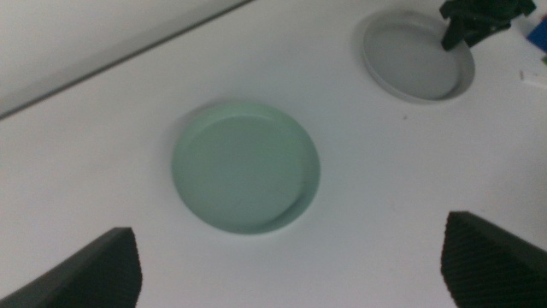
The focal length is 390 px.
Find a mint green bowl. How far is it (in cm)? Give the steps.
Pixel: (244, 167)
Opposite edges: (172, 155), (319, 180)
Apparent size = √((319 − 172)² + (180 − 155)²) = 149 px
Physical size ≈ 18.9 cm
Distance = focal length × physical size ÷ apparent size = 390 × 18.9 ÷ 149 = 49.5 cm
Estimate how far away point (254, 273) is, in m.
0.441
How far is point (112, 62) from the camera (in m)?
0.610
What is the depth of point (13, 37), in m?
0.490
